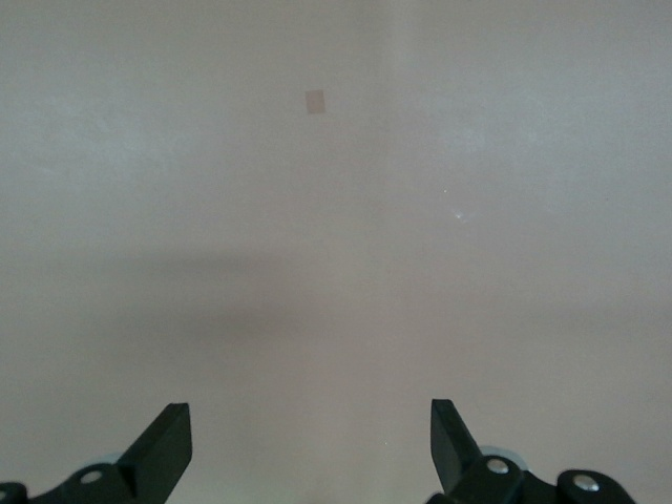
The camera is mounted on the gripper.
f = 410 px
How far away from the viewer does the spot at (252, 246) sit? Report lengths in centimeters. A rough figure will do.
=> 58
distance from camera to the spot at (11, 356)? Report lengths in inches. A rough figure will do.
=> 25
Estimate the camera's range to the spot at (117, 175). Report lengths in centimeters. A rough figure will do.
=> 57
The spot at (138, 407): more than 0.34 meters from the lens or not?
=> yes
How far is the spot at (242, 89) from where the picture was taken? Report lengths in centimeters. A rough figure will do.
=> 54
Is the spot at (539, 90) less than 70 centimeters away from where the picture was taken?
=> yes
